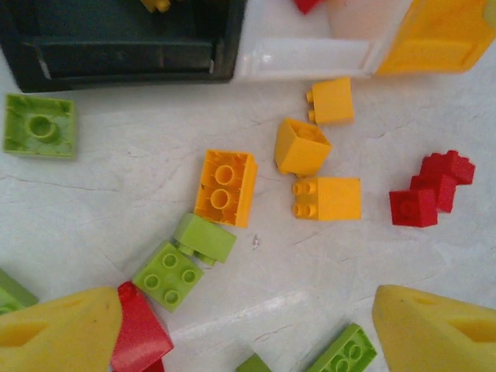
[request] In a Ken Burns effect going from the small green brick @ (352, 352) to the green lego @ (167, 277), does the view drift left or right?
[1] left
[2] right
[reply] [1]
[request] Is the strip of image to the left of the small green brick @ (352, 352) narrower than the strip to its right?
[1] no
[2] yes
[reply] [1]
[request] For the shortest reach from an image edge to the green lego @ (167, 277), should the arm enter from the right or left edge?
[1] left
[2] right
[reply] [1]
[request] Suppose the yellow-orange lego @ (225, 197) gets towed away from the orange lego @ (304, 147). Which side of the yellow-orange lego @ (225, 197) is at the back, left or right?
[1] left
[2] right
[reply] [2]
